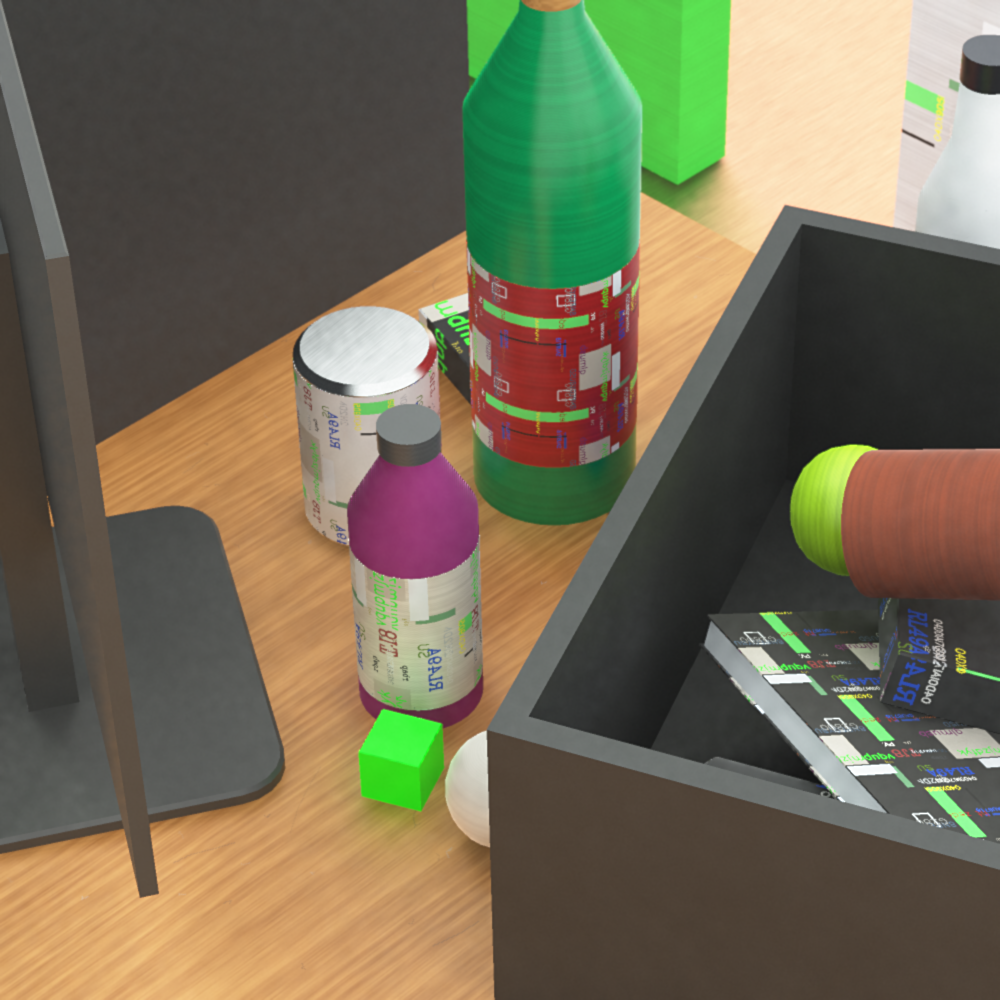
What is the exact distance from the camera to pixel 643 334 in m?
1.638

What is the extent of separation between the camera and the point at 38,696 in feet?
4.565

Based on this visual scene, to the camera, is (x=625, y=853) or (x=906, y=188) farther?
(x=906, y=188)

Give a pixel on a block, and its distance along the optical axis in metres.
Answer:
[401,760], 1.338 metres

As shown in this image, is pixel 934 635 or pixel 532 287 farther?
pixel 532 287

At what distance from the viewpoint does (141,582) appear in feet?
4.814

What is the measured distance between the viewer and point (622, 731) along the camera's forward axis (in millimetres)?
1318

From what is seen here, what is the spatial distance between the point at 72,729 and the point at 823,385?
0.424 m

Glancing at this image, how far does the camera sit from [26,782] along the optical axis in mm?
1360

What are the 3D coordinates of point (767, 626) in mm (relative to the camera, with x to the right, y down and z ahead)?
(126, 59, 1339)

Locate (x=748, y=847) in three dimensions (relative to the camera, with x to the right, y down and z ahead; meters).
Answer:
(0.099, 0.139, 1.140)

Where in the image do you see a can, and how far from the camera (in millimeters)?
[350, 398], 1429 millimeters

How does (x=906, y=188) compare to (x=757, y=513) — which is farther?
(x=906, y=188)

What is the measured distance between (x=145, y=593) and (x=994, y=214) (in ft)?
1.566

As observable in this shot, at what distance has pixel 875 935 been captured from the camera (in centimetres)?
114.3

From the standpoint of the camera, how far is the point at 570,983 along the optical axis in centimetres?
123.7

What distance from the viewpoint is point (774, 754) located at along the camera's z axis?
1.375m

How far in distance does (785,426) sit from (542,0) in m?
0.285

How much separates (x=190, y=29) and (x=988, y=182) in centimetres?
47.7
